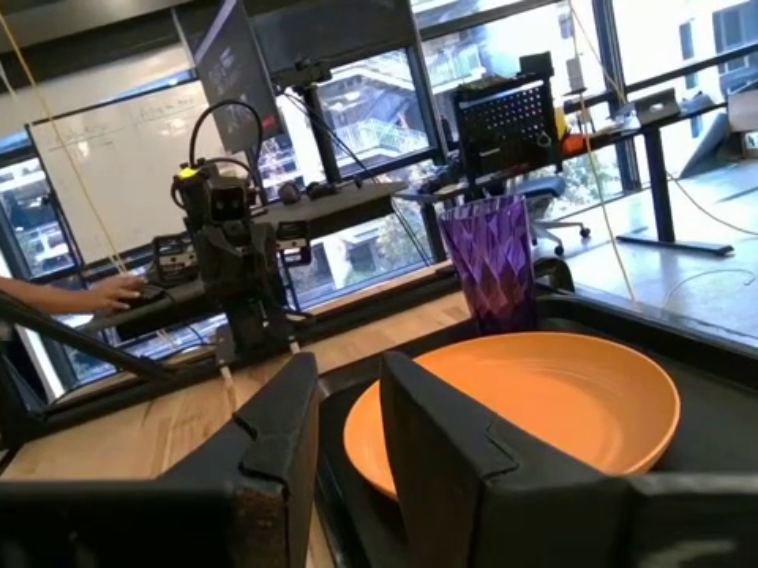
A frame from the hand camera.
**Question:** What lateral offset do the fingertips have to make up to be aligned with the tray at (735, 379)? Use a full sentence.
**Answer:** To line the gripper up with the tray at (735, 379), it needs to move 326 millimetres to the right.

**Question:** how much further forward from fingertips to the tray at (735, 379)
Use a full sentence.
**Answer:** The approach-axis offset between the TCP and the tray at (735, 379) is 251 millimetres.

